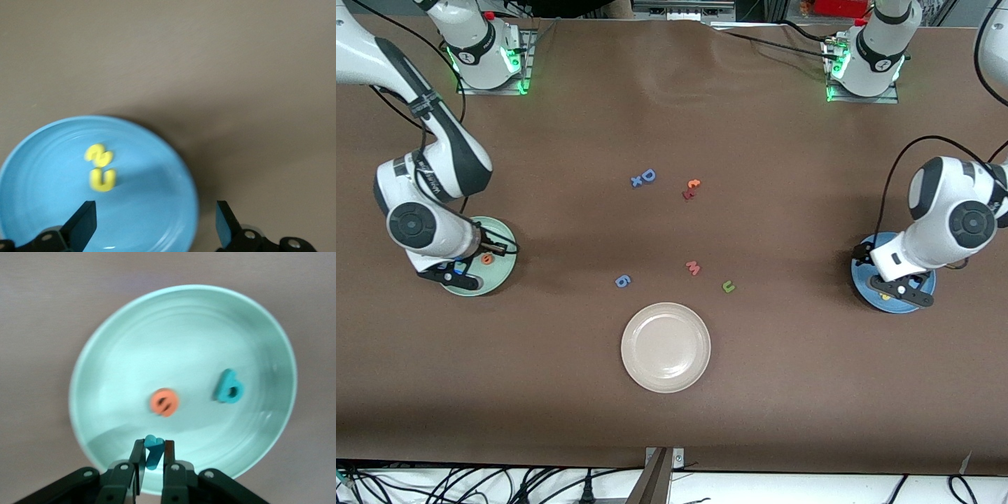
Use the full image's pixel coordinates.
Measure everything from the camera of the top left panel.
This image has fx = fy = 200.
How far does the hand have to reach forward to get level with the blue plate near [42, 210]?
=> Around 4.9 centimetres to go.
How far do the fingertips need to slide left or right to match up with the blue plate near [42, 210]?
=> It comes to 12.5 centimetres to the left.
